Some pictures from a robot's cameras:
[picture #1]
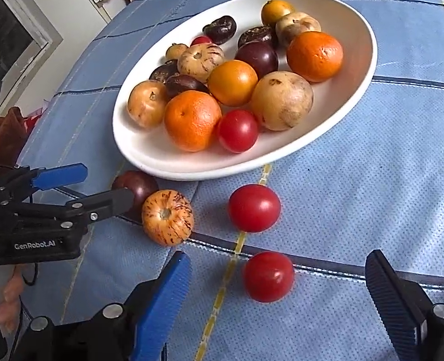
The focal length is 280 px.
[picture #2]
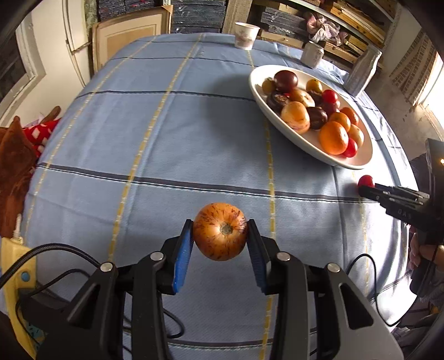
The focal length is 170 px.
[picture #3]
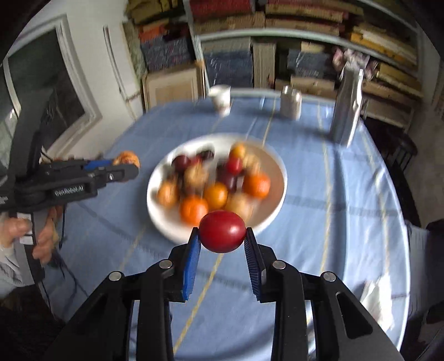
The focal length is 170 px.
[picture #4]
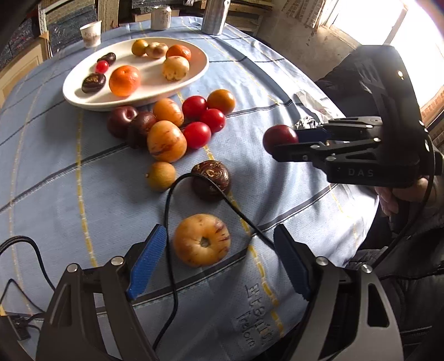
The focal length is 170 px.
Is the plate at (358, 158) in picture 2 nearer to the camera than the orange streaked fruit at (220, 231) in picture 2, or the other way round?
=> The orange streaked fruit sits closer.
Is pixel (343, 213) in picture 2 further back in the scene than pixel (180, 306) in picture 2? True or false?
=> true
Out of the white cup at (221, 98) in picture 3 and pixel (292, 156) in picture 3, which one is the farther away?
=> That would be the white cup at (221, 98) in picture 3.
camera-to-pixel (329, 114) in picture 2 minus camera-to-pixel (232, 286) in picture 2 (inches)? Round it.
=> Looks like 4 inches.
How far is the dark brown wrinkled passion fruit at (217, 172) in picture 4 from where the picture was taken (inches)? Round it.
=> It's about 6 inches away.
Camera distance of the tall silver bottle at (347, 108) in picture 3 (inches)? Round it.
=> The tall silver bottle at (347, 108) in picture 3 sits about 12 inches away.
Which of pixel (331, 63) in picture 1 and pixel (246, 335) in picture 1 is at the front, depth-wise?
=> Pixel (246, 335) in picture 1 is nearer the lens.
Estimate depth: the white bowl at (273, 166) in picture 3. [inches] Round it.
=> Around 12 inches.
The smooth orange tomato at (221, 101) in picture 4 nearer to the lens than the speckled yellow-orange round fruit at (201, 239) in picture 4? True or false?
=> false
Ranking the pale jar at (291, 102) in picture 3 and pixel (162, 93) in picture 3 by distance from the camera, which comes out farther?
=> Looks like pixel (162, 93) in picture 3.
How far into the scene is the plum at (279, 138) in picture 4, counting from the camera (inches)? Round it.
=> About 6 inches from the camera.
